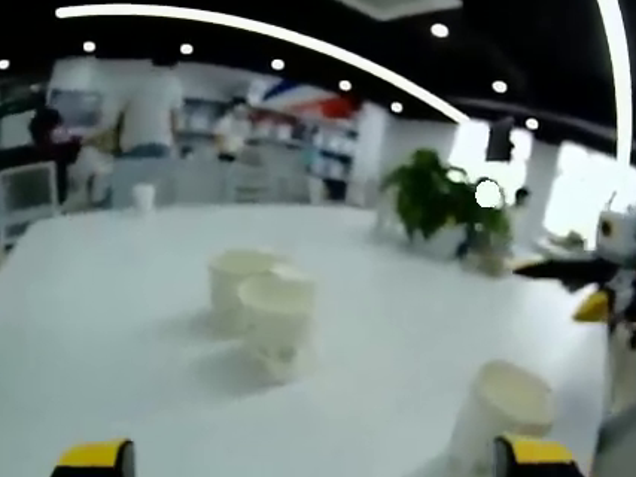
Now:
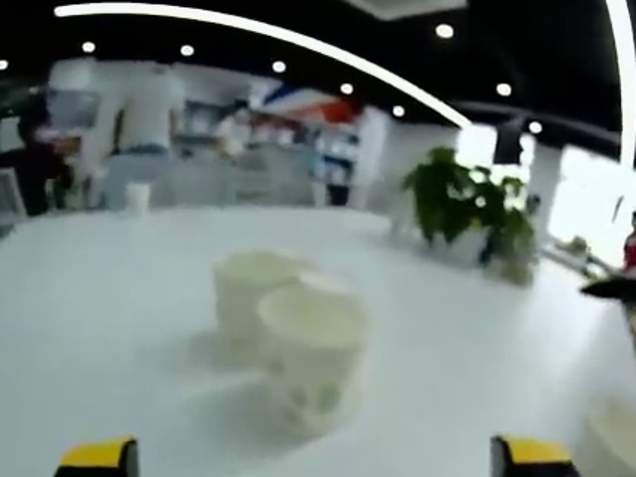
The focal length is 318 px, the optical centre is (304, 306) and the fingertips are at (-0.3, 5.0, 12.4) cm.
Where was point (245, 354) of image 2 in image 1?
[239, 344]
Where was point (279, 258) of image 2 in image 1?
[269, 256]
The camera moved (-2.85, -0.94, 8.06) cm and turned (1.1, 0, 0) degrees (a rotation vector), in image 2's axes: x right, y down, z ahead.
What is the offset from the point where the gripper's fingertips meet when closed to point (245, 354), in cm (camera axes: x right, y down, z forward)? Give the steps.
Same point in image 1: (239, 344)
Lens distortion: small
Without the rotation = (239, 344) rotated by (-1.1, 0, 0) degrees = (239, 350)
Parallax in x = 239 - 245 = -6 px, too small to triangulate
Depth by eye ≈ 27.1 cm
Right of the camera ≈ -5.2 cm
Down from the camera ≈ 4.2 cm
Offset = (right, down, depth) - fingertips = (-5.2, 4.2, 27.1) - (-0.3, 5.0, 12.4) = (-4.9, -0.8, 14.7) cm
Is that point where the fingertips would close? no
